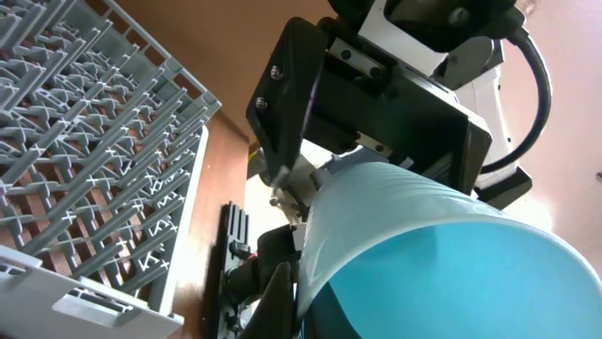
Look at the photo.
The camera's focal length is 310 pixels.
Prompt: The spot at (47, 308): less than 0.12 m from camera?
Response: No

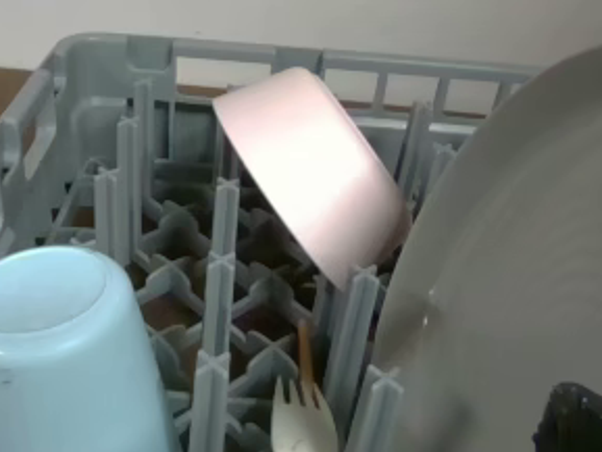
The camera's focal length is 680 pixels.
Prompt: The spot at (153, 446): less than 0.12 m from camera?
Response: No

